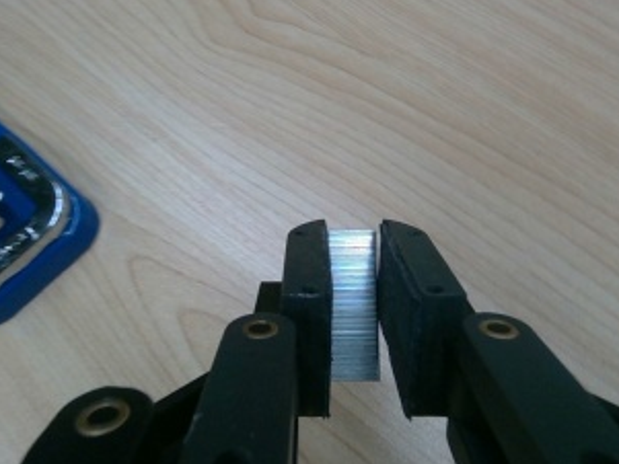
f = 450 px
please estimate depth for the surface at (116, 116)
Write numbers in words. nineteen centimetres
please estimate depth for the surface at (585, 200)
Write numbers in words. sixteen centimetres
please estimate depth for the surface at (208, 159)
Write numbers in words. eighteen centimetres
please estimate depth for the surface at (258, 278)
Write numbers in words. fifteen centimetres
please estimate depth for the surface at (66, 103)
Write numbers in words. nineteen centimetres
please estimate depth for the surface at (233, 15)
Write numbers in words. twenty-one centimetres
